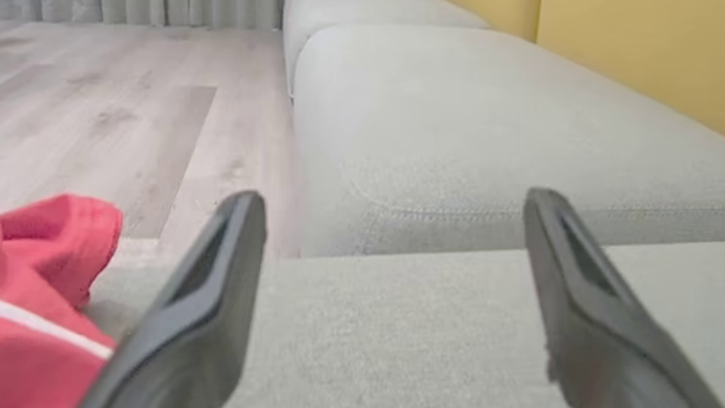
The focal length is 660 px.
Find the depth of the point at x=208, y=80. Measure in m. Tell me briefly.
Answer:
The point at x=208, y=80 is at a depth of 2.377 metres.
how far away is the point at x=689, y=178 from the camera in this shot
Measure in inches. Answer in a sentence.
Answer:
The point at x=689, y=178 lies at roughly 27.2 inches from the camera.
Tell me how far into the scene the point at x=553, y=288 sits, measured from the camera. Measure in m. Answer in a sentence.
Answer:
From the viewpoint of this photo, the point at x=553, y=288 is 0.090 metres away.
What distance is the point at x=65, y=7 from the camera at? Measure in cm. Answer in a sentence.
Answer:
In this image, the depth of the point at x=65, y=7 is roughly 338.3 centimetres.
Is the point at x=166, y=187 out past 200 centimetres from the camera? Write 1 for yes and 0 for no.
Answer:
0
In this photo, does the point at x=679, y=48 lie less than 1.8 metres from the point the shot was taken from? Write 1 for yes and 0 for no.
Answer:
1
